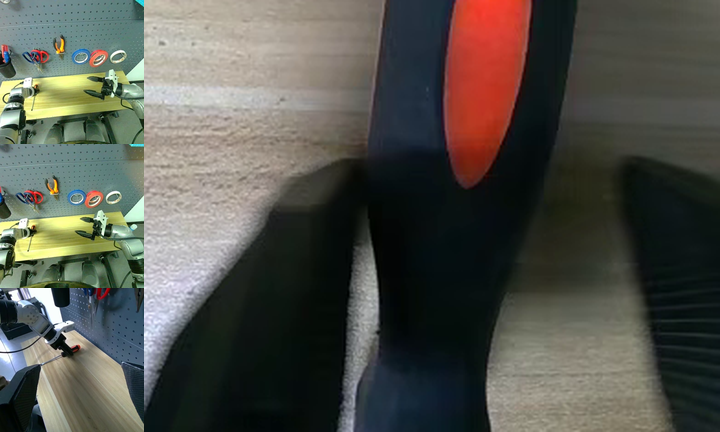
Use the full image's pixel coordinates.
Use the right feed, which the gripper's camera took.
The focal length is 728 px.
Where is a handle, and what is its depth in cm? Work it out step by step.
Pixel: (471, 116)
Edges: (372, 121), (552, 143)
Apparent size = sqrt((552 - 372)^2 + (143 - 121)^2) = 181 px
Real size: about 2.4 cm
Distance = focal length * real size / apparent size = 728 * 2.4 / 181 = 9.7 cm
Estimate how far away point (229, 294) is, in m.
0.076
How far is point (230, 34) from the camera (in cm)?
10.5
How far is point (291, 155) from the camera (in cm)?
10.5
